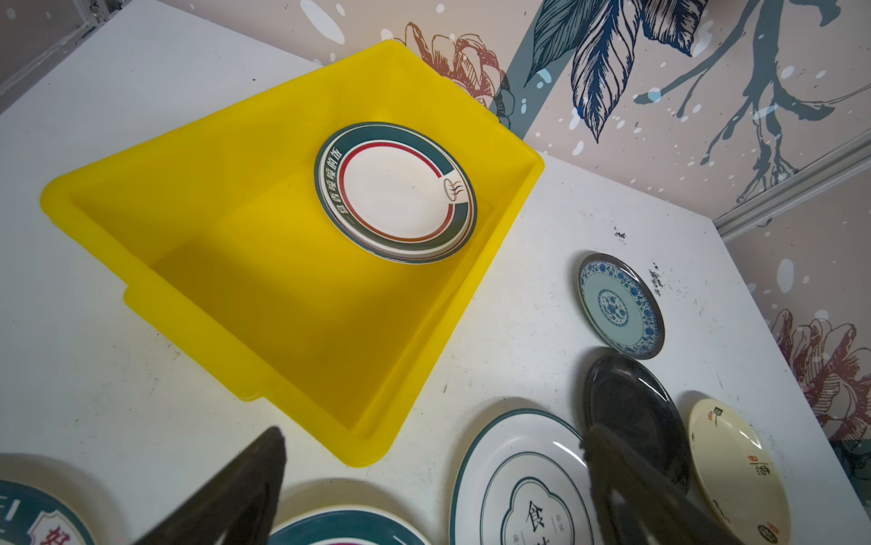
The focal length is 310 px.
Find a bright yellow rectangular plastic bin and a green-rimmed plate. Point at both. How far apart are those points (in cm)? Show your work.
Bright yellow rectangular plastic bin: pixel (319, 326), depth ≈ 28.6 cm
Green-rimmed plate: pixel (394, 188), depth ≈ 37.9 cm
Gap across the image ≈ 15.5 cm
Depth gap = 37.9 − 28.6 = 9.3 cm
Total distance = √(gap across the image² + depth gap²) = √(15.5² + 9.3²) = 18.1 cm
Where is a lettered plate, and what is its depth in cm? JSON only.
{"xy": [736, 470], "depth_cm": 39.2}
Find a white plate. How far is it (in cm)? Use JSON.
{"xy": [521, 489], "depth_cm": 28.2}
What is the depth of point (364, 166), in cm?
37.3
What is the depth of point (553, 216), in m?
0.500
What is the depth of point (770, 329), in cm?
63.3
